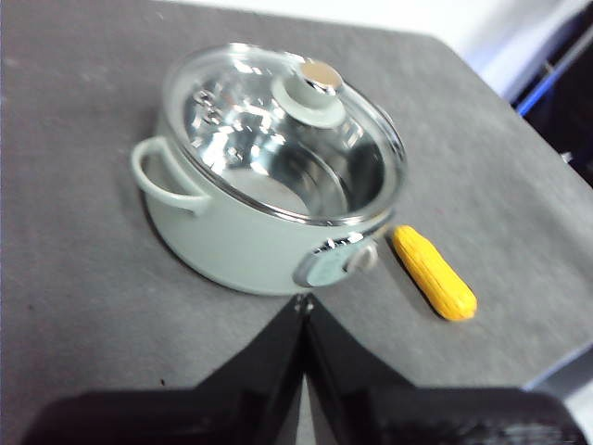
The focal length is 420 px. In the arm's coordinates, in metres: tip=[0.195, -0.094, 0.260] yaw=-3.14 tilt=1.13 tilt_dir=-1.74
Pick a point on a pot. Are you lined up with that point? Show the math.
Pot: pixel (242, 251)
Spot straight below the gripper: below the image
Gap right in the image: about 0.006 m
Gap up in the image: about 0.150 m
Image right, in the arm's axes = (cos(yaw), sin(yaw)) = (cos(-3.14), sin(-3.14)) = (-1.000, -0.002)
Image up, in the arm's axes = (-sin(yaw), cos(yaw)) = (0.002, -1.000)
Move = gap right * image right + gap up * image up = 0.006 * (-1.000, -0.002) + 0.150 * (0.002, -1.000) = (-0.006, -0.150) m
Target = tip + move = (0.195, -0.094) + (-0.006, -0.150) = (0.189, -0.244) m
Distance to move = sqrt((-0.006)^2 + (-0.150)^2) = 0.150 m
Lined up (within 0.02 m)? 0.150 >= 0.02, so no
